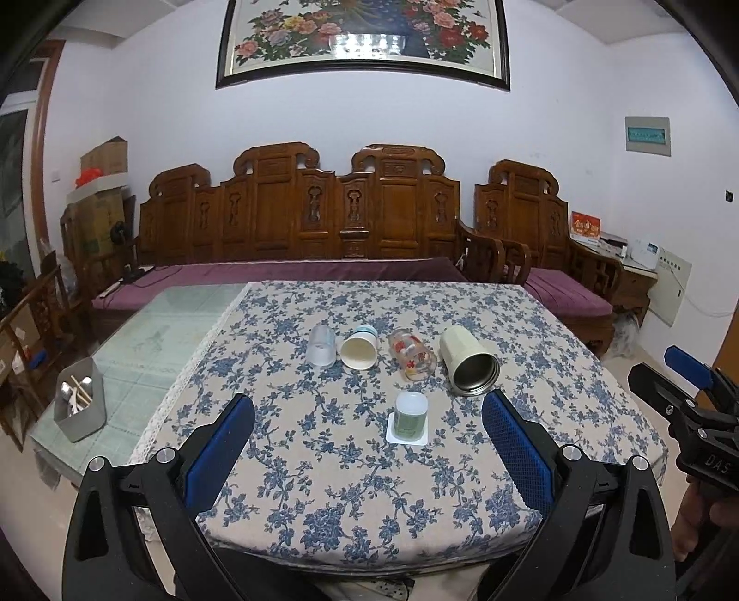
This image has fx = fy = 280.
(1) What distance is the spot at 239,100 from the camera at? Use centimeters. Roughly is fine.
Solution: 122
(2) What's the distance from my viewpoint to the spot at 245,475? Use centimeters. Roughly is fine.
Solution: 32
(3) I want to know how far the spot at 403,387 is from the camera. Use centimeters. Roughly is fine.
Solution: 50
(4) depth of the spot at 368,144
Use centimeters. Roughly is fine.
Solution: 139
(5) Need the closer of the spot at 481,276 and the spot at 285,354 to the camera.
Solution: spot at 285,354
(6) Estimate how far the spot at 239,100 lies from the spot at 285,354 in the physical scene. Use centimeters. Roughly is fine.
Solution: 164
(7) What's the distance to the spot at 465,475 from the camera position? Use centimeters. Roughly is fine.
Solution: 33
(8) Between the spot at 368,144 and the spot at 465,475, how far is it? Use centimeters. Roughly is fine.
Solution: 159
